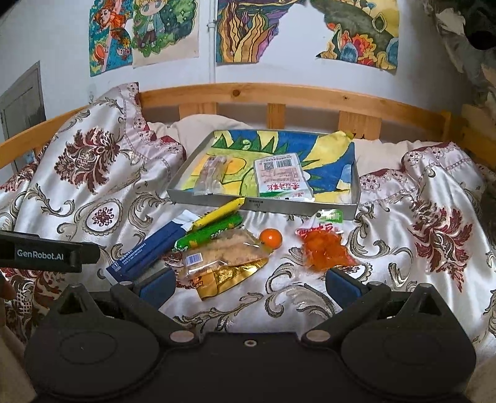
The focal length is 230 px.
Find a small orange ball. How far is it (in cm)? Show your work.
Position in the image: (270, 239)
Edges: (260, 232), (282, 243)
Size in pixels = sqrt((282 - 260)^2 + (243 - 232)^2) = 25 px
Physical size ≈ 3.5 cm
Distance from the camera = focal length * physical size / size in pixels = 230 * 3.5 / 25 = 32.2 cm
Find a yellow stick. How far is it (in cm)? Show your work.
Position in the image: (217, 214)
Edges: (192, 227), (244, 201)
Size in pixels = sqrt((244 - 192)^2 + (227 - 201)^2) = 58 px
Physical size ≈ 9.0 cm
Distance from the camera = focal length * physical size / size in pixels = 230 * 9.0 / 58 = 35.7 cm
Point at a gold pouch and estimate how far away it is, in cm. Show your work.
Position in the image: (229, 276)
Edges: (226, 266), (236, 285)
Size in pixels = sqrt((236 - 226)^2 + (285 - 266)^2) = 21 px
Physical size ≈ 2.7 cm
Distance from the camera = focal length * physical size / size in pixels = 230 * 2.7 / 21 = 29.6 cm
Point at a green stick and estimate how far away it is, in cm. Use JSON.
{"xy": [208, 234], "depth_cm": 32.6}
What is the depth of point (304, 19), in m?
0.46
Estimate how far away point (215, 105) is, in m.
0.59
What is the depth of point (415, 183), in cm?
37.3
